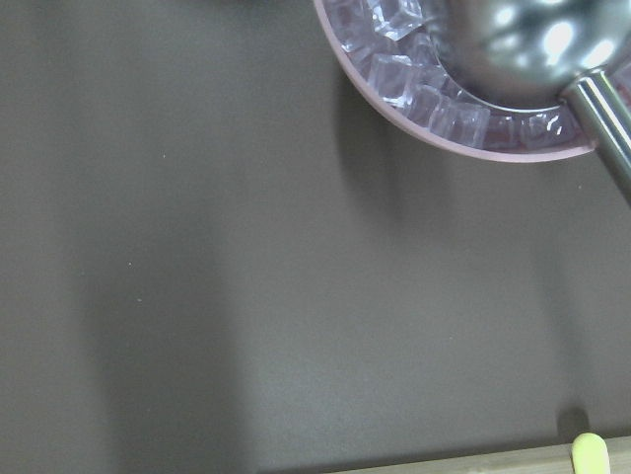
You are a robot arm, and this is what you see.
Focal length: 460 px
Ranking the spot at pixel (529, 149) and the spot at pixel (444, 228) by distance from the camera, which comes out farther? spot at pixel (444, 228)
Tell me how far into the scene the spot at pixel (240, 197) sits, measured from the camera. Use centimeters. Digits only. 30.4
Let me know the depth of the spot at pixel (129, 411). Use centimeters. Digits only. 30.9
